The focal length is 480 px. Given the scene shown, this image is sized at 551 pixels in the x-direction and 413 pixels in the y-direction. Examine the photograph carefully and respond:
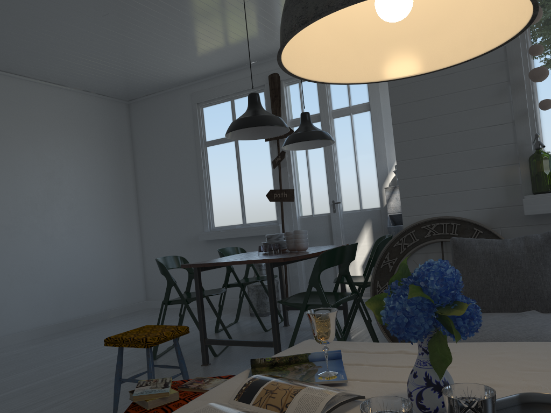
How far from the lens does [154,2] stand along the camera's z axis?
5.05m

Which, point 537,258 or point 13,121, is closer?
point 537,258

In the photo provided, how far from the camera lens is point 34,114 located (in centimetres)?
687

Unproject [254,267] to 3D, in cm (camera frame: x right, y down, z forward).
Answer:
(-27, 68, 615)

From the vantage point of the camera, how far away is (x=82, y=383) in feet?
13.6

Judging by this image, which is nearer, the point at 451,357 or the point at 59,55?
the point at 451,357

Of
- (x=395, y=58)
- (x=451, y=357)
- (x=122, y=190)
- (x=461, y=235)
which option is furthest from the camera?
(x=122, y=190)

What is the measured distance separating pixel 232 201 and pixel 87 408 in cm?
441

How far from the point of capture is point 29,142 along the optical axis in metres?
6.77

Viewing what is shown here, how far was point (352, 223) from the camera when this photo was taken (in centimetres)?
653

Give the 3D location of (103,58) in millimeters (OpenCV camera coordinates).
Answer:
(-2321, -2105, 6421)

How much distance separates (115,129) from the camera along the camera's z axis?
8162 mm

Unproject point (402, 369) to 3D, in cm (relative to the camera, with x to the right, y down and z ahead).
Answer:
(39, 47, 145)

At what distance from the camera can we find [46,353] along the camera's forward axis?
5525 millimetres

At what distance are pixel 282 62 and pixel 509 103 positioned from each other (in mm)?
2772

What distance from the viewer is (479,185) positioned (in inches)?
138

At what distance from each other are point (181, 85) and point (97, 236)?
2.80 metres

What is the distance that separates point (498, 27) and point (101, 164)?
7.44 metres

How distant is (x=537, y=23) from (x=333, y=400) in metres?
3.31

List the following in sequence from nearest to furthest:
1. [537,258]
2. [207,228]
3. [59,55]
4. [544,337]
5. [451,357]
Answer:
[451,357] → [544,337] → [537,258] → [59,55] → [207,228]

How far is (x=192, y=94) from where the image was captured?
7748mm

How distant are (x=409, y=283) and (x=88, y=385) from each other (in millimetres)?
3765

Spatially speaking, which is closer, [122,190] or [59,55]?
[59,55]
